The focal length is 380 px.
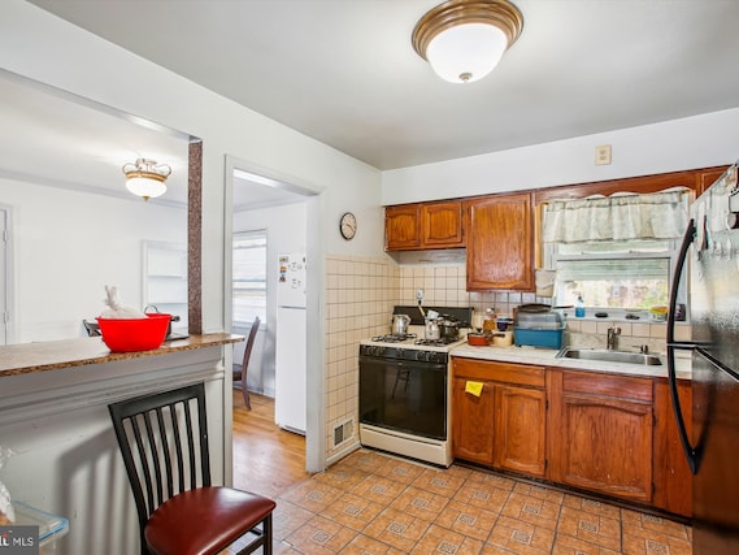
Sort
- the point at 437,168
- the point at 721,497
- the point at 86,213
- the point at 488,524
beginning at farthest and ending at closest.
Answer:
the point at 86,213 → the point at 437,168 → the point at 488,524 → the point at 721,497

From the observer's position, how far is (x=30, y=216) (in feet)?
12.1

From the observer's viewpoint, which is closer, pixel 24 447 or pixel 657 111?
pixel 24 447

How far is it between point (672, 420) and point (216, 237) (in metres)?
2.77

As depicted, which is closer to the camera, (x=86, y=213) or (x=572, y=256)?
(x=572, y=256)

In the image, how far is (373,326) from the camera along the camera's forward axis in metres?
3.44

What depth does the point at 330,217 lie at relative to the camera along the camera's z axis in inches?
117

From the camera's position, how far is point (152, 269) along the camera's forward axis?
15.8ft

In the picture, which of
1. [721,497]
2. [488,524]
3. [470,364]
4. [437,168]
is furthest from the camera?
[437,168]

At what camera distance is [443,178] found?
3.35 meters

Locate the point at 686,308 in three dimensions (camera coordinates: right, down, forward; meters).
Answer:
(2.14, 0.21, 2.61)

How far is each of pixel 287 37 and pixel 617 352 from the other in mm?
2856

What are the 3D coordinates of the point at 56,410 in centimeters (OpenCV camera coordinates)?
(-116, 49, 140)

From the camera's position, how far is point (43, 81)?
1.44m

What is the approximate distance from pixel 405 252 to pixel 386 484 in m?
2.05

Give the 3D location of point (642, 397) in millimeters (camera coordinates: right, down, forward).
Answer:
(1628, 713, 2302)

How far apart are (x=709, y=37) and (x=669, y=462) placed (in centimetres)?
219

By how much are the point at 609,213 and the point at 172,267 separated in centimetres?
492

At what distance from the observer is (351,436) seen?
3.16m

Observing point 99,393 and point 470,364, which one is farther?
point 470,364

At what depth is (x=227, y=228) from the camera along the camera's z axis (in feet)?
6.91

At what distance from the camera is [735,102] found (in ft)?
7.41

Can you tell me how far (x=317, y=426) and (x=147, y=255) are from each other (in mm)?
3343
